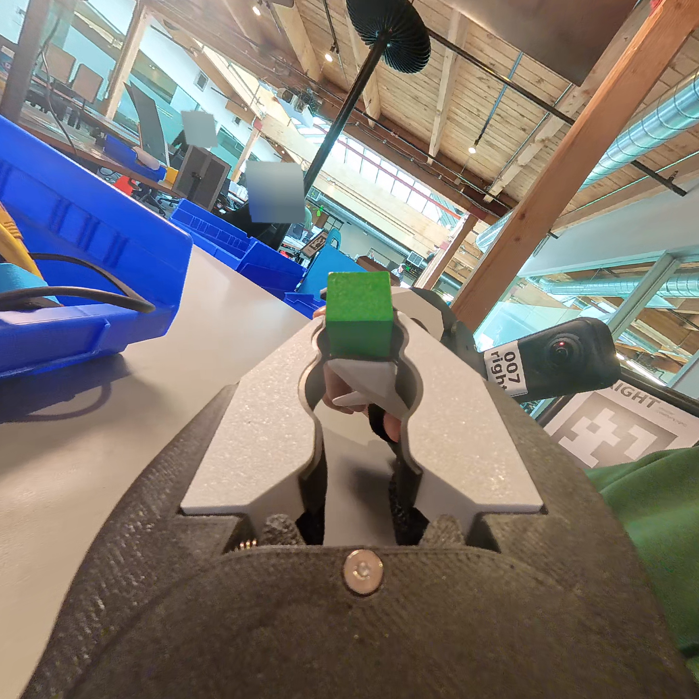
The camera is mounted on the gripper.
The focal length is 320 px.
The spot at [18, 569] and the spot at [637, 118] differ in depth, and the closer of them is the spot at [18, 569].
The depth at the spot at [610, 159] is 233.4 centimeters.
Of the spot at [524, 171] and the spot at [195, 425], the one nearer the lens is the spot at [195, 425].
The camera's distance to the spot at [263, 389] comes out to 9.4 centimeters.
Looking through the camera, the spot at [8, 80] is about 53.5 centimeters away.
